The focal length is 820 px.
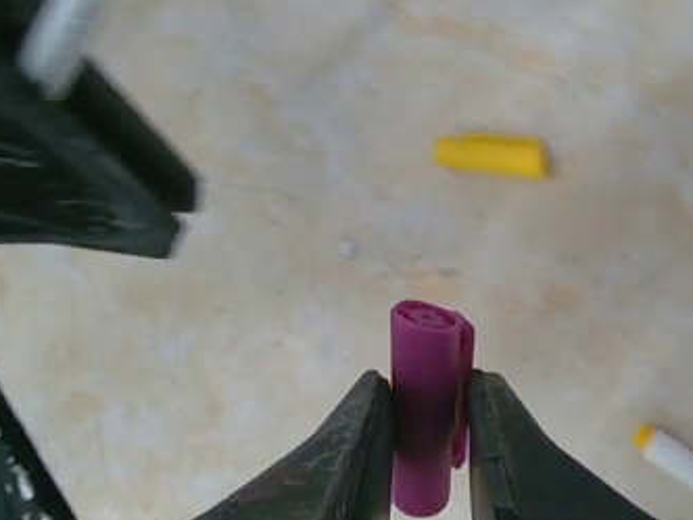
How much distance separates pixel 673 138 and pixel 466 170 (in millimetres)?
74

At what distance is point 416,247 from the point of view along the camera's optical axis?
301mm

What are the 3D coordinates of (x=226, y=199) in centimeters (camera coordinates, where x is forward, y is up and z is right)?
(34.7, 2.5, -4.8)

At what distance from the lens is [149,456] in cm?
34.4

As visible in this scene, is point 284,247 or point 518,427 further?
point 284,247

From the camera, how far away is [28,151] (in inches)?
7.37

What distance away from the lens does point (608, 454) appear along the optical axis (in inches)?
10.07

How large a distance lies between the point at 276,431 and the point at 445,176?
4.56 inches

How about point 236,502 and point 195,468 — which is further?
point 195,468

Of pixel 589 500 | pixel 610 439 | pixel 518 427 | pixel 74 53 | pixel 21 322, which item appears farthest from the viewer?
pixel 21 322

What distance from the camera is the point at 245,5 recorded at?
1.182ft

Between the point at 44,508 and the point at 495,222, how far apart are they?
23.1 centimetres

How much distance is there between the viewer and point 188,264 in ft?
1.15

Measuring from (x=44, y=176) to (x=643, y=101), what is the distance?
7.40 inches

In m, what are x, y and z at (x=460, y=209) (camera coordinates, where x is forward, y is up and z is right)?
(0.295, 0.018, 0.042)

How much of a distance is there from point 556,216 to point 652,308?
46mm

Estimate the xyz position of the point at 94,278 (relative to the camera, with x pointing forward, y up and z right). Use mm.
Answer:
(374, -8, -109)

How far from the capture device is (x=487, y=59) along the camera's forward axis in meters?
0.30

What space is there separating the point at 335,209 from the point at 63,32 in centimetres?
15.8

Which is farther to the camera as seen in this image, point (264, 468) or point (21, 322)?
point (21, 322)

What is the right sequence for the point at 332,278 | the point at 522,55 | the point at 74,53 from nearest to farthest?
the point at 74,53
the point at 522,55
the point at 332,278

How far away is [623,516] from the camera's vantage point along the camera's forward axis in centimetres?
7.8

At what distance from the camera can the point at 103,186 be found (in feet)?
0.63
